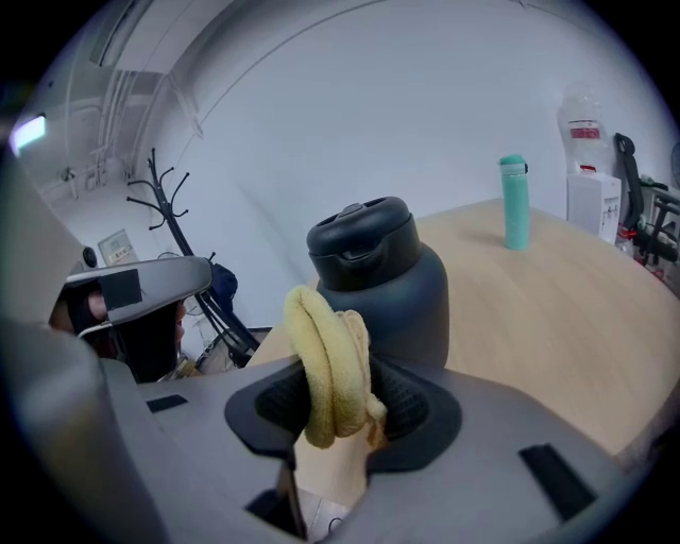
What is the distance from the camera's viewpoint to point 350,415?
7.7cm

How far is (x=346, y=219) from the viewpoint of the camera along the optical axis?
0.106 m

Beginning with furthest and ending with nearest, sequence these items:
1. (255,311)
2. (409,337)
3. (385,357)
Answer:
(255,311), (409,337), (385,357)

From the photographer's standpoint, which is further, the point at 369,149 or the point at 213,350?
the point at 213,350

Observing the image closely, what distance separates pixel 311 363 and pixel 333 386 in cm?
1.8

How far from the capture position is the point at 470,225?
0.513 metres

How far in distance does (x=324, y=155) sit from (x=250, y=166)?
571 millimetres

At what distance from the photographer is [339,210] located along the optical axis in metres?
0.974

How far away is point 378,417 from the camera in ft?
0.253

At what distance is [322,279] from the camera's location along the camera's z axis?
0.455 ft

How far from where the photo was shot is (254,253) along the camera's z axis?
1.333m

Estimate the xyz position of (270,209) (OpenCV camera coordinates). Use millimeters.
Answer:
(-528, -470, 1080)

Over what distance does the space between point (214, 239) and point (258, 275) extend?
0.632 metres

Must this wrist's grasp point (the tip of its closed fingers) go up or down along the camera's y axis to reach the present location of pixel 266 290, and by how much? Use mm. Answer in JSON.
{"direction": "down", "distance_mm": 117}

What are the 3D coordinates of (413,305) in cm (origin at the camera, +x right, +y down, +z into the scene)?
(5.0, 2.2, 10.8)

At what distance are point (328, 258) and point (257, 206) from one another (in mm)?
1264

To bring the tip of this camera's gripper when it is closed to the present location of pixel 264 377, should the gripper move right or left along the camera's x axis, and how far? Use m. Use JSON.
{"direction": "left", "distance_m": 0.032}

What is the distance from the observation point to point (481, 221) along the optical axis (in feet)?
1.633

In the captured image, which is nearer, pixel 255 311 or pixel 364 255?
pixel 364 255

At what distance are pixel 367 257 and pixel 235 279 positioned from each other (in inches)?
41.00

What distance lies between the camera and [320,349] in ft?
0.289

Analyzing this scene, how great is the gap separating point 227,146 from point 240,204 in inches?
18.86

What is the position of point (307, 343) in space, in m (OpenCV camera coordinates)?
(-0.020, 0.040, 0.088)

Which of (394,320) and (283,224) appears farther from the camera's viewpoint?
(283,224)

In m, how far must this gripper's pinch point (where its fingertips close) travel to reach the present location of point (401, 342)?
0.060

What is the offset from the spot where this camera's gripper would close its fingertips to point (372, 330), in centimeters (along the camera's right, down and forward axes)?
(3.1, -0.7, 1.7)

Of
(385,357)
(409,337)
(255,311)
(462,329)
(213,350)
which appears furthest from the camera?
(213,350)
